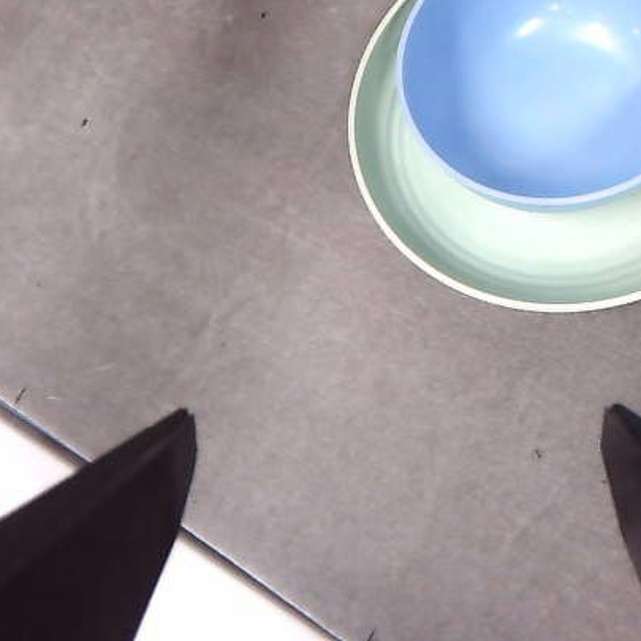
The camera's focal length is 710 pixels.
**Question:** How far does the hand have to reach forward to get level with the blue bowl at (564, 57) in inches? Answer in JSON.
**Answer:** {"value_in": 10.8}

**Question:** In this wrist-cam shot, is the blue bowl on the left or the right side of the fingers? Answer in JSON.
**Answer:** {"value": "right"}

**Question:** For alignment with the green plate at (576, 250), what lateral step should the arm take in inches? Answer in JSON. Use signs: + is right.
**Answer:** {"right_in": 3.2}

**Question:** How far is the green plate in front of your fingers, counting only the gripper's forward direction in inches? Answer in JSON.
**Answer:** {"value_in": 8.1}

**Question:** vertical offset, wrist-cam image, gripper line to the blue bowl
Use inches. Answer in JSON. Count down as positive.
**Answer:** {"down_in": -1.4}

